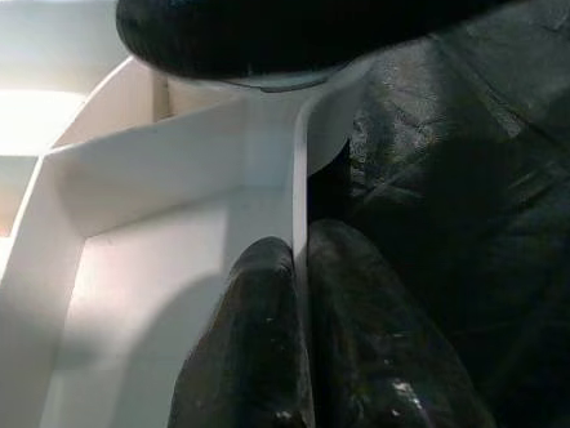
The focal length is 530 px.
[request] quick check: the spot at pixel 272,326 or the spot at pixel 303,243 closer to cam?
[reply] The spot at pixel 272,326
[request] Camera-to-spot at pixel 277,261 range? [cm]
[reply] 8.2 cm
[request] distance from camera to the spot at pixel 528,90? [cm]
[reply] 15.0 cm
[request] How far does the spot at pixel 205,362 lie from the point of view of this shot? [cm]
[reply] 6.6 cm
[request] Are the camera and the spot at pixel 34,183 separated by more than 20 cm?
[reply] No
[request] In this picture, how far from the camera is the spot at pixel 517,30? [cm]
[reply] 16.3 cm
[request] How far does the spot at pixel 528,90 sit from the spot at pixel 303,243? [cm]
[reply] 9.6 cm
